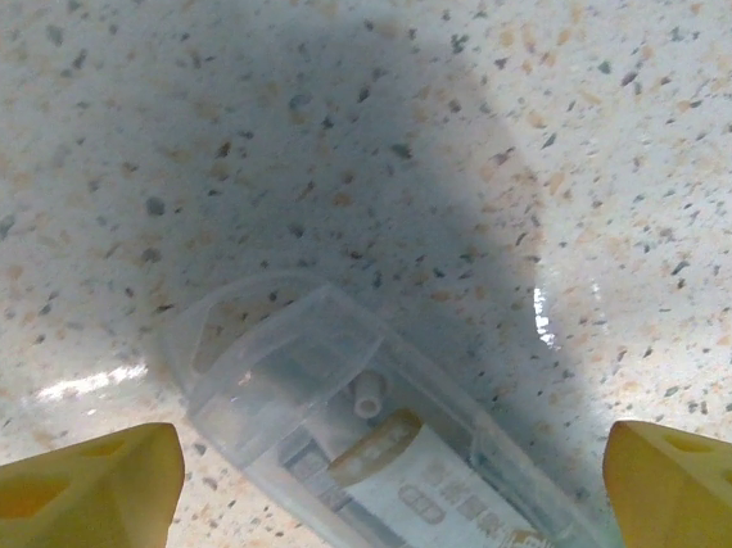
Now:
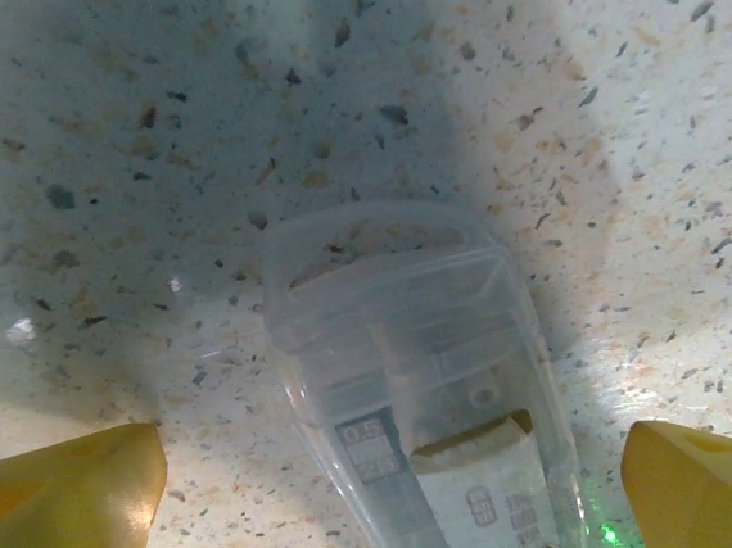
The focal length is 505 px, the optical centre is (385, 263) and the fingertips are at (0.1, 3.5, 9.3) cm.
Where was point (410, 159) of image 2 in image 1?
[414, 185]
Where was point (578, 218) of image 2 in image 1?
[551, 238]
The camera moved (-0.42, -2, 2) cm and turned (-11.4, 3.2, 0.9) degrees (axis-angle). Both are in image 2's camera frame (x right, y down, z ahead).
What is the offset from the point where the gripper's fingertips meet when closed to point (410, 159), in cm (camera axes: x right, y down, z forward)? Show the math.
Same point in image 1: (414, 185)
Lens distortion: small
With the camera's turn undone = (414, 185) rotated by (11.4, -3.2, -0.9) degrees = (384, 77)
Disparity in y = 77 - 159 = -82 px
Pixels from centre = 77 - 263 = -186 px
Depth = (focal length * move down - pixels from centre * move ahead) / disparity = (505 * (-2) - (-186) * 2) / (-82) = (-1010 - (-372)) / (-82) = -638 / (-82) = 7.8 cm
Right of the camera = (x - centre x) * depth / focal length = (410 - 385) * 7.8 / 505 = 0.4 cm
Down from the camera = (y - centre y) * depth / focal length = (159 - 263) * 7.8 / 505 = -1.6 cm
Offset = (right, down, depth) - fingertips = (0.4, -1.6, 7.8) - (0.1, 3.5, 9.3) = (0.3, -5.1, -1.5) cm
Between the fingers? no
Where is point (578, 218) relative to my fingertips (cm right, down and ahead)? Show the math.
Same point in image 1: (551, 238)
Lens distortion: small
With the camera's turn undone = (551, 238) rotated by (11.4, -3.2, -0.9) degrees = (524, 134)
Disparity in y = 134 - 218 = -84 px
Pixels from centre = 134 - 263 = -129 px
Depth = (focal length * move down - pixels from centre * move ahead) / disparity = (505 * (-2) - (-129) * 2) / (-84) = (-1010 - (-258)) / (-84) = -752 / (-84) = 9.0 cm
Right of the camera = (x - centre x) * depth / focal length = (578 - 385) * 9.0 / 505 = 3.4 cm
Down from the camera = (y - centre y) * depth / focal length = (218 - 263) * 9.0 / 505 = -0.8 cm
Offset = (right, down, depth) - fingertips = (3.4, -0.8, 9.0) - (0.1, 3.5, 9.3) = (3.3, -4.3, -0.3) cm
Between the fingers? no
